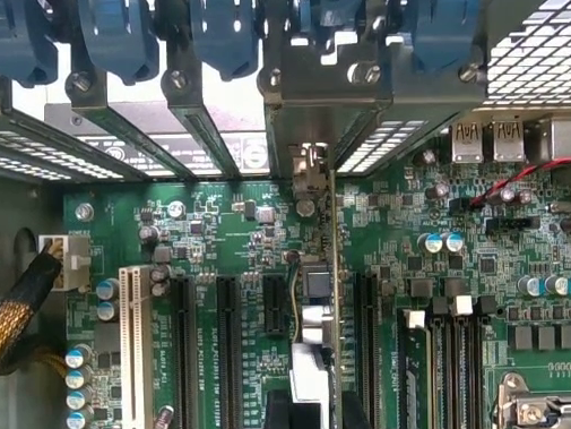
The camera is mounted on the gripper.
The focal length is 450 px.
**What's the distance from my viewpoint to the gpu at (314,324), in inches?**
5.6 in or so.

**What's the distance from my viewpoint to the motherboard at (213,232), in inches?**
8.0 in or so.

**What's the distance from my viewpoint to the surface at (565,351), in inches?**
7.9 in or so.

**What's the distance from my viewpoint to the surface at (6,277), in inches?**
6.7 in or so.

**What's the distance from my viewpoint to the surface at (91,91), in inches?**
3.7 in or so.

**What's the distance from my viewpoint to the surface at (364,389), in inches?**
7.7 in or so.

